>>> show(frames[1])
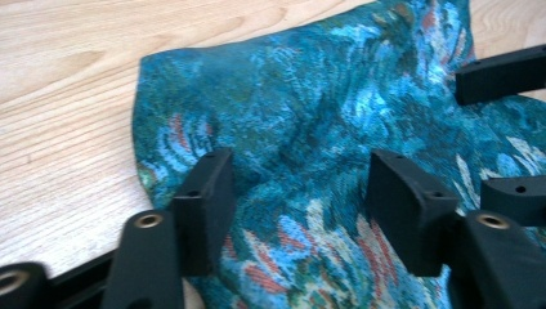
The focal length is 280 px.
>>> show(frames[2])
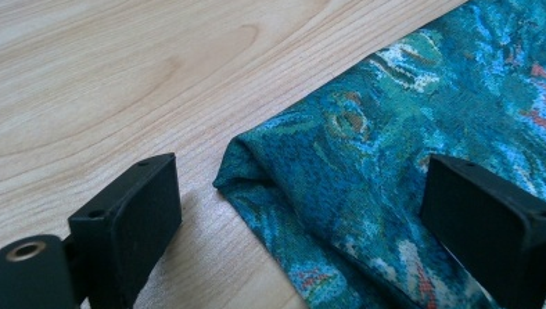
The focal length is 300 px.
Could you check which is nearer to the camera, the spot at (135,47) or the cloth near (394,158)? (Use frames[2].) The cloth near (394,158) is closer.
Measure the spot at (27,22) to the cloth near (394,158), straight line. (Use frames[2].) My estimate is 17.6 cm.
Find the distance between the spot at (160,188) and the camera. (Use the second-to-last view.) 8.7 cm.
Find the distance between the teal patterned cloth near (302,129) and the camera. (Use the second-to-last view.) Looks like 10.3 cm.
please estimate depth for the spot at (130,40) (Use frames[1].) About 14.7 cm.
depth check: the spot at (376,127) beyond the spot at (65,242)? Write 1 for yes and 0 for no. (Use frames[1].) 1
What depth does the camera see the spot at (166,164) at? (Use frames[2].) 8.5 cm, roughly.
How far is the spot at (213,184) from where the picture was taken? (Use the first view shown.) The depth is 7.2 cm.
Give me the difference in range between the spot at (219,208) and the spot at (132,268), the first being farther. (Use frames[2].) Estimated 3.6 cm.
